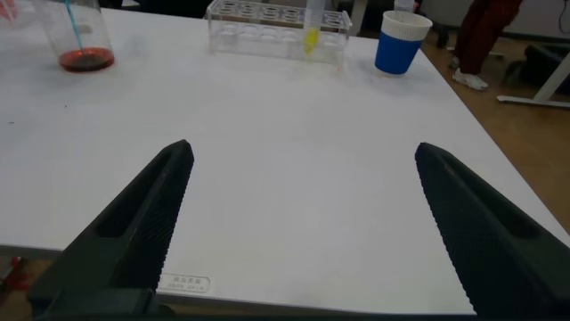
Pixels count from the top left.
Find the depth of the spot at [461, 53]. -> 2.24 m.
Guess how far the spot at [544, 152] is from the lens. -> 1.66 m.
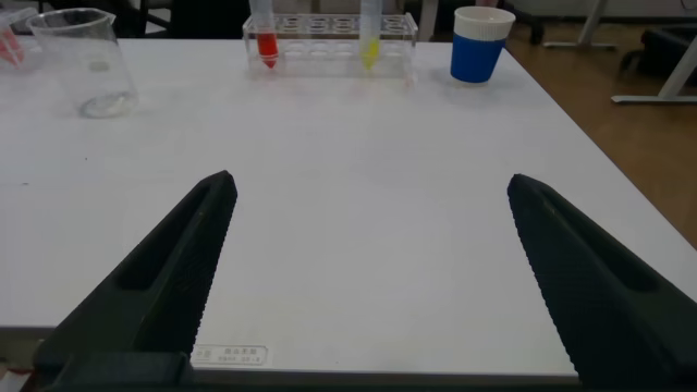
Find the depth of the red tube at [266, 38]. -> 0.49 m.
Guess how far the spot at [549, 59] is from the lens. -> 2.51 m.
